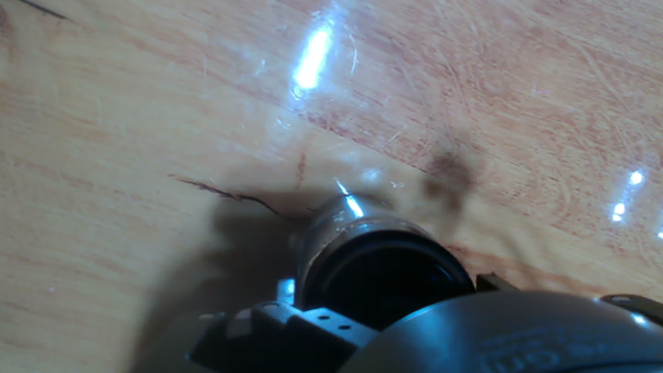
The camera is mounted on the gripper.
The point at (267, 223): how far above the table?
0.0 centimetres
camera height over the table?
30.2 centimetres
